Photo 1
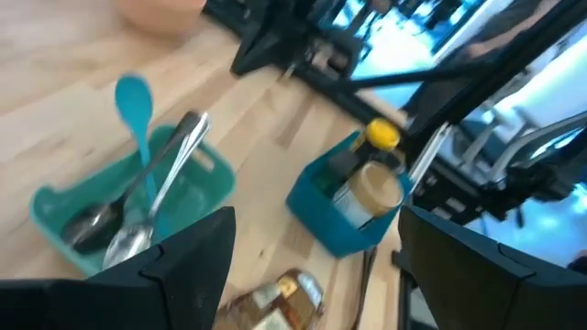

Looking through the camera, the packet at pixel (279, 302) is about 29 centimeters away.
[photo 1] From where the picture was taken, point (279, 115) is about 52 centimeters away.
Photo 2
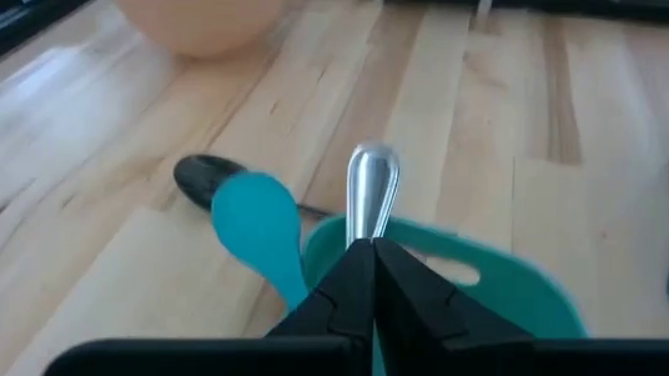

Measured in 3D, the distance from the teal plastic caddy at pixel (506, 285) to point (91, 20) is 45 centimeters.
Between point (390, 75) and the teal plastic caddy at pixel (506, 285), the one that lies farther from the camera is point (390, 75).
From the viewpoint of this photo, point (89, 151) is 28 centimeters away.
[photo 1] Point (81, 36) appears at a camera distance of 40 centimeters.
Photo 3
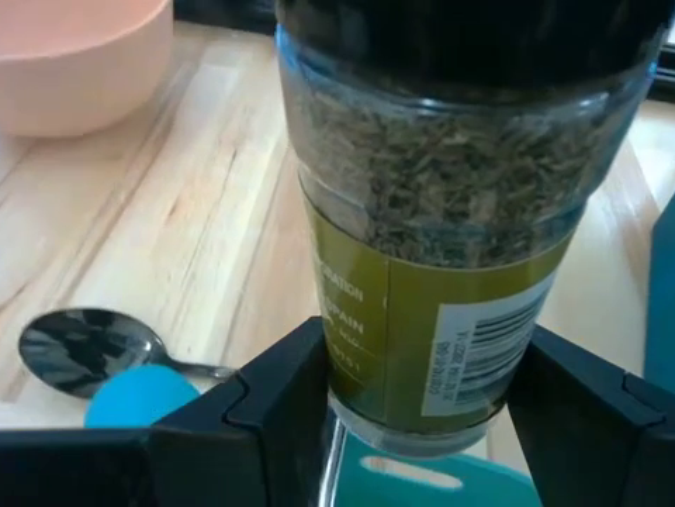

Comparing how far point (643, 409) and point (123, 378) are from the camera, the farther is point (123, 378).
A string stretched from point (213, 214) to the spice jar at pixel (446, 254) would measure 23 centimeters.
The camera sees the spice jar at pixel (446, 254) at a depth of 6 centimeters.
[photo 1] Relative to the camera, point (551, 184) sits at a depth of 58 centimeters.
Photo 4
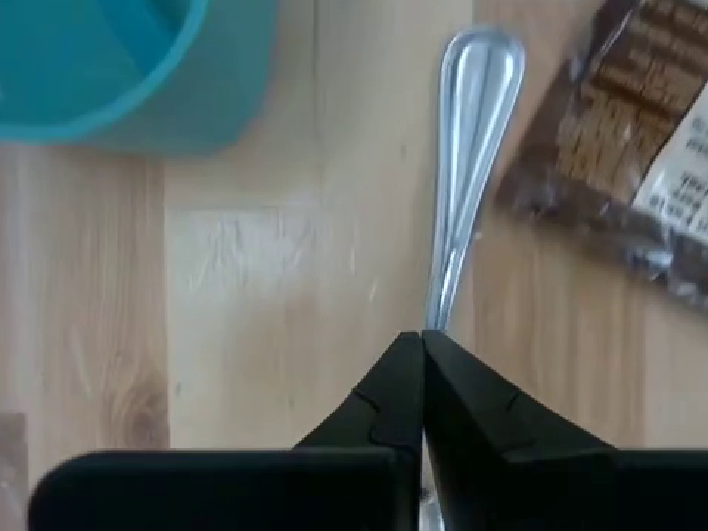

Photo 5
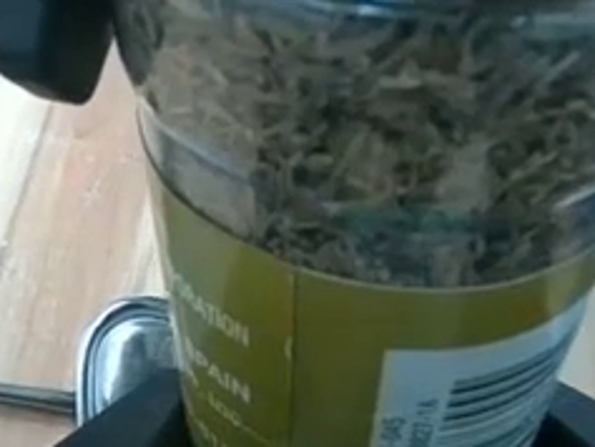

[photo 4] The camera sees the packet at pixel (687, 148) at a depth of 12 centimeters.
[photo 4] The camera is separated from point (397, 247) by 13 centimeters.
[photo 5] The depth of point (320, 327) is 6 centimeters.
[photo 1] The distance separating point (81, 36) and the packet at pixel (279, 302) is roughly 43 centimeters.
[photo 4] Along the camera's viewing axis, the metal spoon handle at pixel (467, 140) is 13 centimeters out.
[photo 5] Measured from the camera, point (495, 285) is 6 centimeters away.
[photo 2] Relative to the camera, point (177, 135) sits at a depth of 29 centimeters.
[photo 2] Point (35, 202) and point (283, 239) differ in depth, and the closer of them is point (283, 239).
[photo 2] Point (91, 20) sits 41 centimeters from the camera.
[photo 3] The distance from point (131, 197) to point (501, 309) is 25 centimeters.
